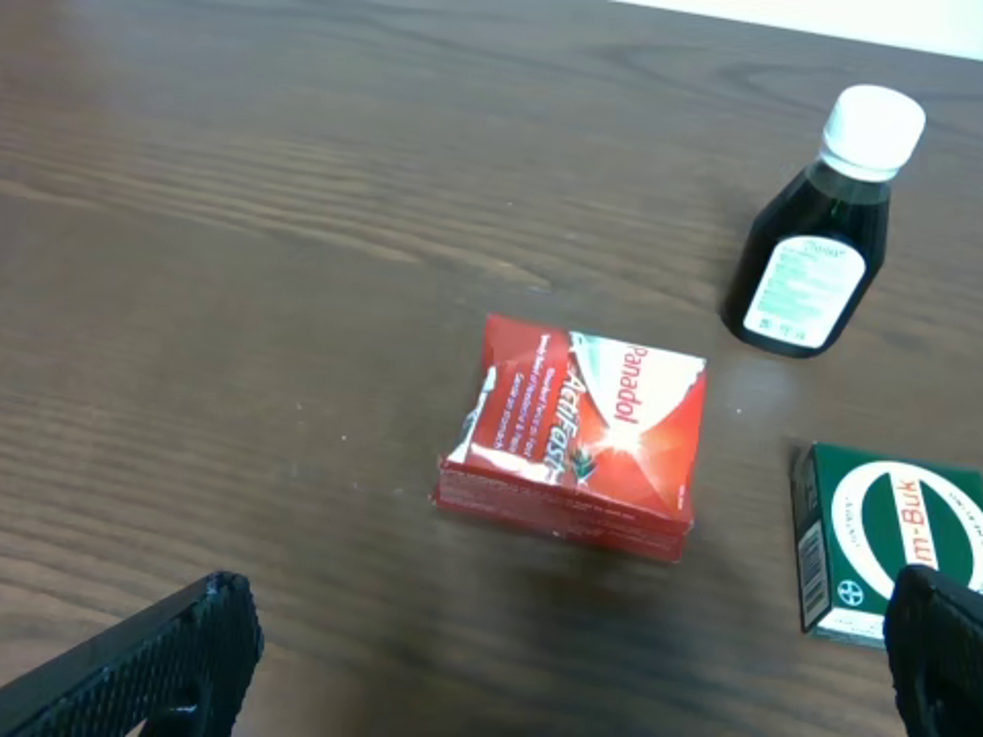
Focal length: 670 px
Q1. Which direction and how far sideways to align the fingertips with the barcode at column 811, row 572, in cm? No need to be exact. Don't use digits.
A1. Right by nine centimetres.

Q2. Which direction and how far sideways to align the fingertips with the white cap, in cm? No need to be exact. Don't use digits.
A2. Right by eleven centimetres.

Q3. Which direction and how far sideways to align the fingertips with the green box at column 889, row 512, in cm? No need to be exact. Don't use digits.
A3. Right by eleven centimetres.

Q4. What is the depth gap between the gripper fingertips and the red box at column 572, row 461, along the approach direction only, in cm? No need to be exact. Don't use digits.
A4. Eleven centimetres.

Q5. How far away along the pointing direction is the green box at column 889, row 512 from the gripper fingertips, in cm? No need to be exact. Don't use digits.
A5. Eleven centimetres.

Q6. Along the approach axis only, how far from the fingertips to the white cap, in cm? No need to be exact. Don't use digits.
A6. Seventeen centimetres.

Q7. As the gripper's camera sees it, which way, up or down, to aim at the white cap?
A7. Up.

